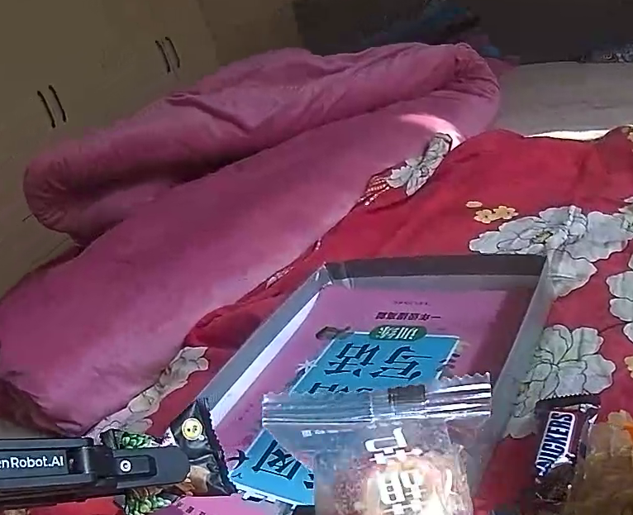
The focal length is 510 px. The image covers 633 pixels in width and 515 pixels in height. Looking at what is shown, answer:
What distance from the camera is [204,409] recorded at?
0.257 meters

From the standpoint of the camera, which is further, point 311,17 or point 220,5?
point 220,5

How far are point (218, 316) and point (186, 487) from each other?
29.6 centimetres

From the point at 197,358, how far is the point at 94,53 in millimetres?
2482

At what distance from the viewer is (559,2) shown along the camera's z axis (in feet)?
5.616

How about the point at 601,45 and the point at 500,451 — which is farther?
the point at 601,45

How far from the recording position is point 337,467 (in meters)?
0.119

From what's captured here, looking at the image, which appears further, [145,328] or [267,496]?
[145,328]

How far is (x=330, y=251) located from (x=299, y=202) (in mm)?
115

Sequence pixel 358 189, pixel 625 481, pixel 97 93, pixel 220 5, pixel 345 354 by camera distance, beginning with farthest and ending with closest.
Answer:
pixel 220 5 > pixel 97 93 > pixel 358 189 > pixel 345 354 > pixel 625 481

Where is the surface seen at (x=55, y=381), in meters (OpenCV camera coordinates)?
(-0.274, 0.108, 0.466)

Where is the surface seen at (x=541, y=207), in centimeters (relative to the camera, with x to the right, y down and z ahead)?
(24.7, -6.5, 53.1)

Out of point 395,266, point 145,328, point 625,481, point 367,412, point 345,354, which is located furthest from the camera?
point 145,328

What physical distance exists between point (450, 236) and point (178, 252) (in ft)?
1.009

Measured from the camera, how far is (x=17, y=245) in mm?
2072

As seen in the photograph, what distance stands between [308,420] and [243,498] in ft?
0.694

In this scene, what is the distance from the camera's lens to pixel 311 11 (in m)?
2.434

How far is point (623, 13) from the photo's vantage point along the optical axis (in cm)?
156.6

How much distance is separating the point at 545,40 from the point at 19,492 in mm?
2183

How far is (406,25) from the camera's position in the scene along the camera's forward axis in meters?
2.062

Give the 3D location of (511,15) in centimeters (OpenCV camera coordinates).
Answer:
(74.0, -106.7, 185.8)

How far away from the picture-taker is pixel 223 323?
1.705ft

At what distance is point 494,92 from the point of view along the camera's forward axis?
1.019 meters
